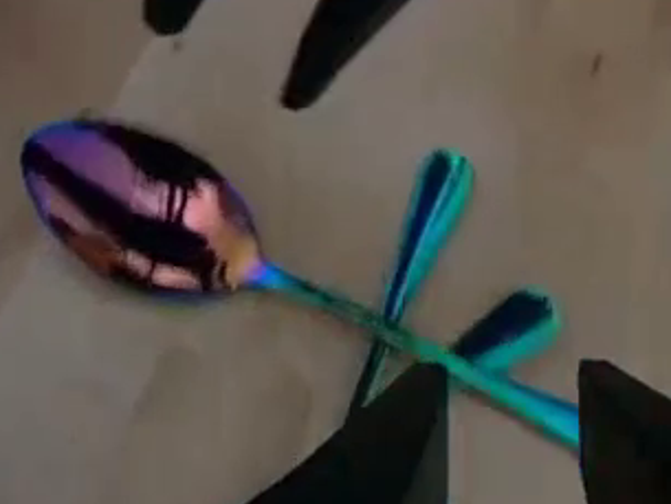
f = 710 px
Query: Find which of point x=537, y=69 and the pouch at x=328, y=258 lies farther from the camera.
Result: No pouch in view.
Query: Give a pixel on any crossed teal handles, and its distance along the optical axis in cm.
Result: x=427, y=337, 21.3 centimetres
Query: Distance from point x=663, y=386 to point x=119, y=340 in cm? Just the number.
Result: 16.3
Query: Is point x=185, y=276 set back farther from the camera than point x=339, y=38? Reply YES or NO.
Result: YES.
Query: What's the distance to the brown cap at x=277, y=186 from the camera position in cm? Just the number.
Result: Brown cap not found.
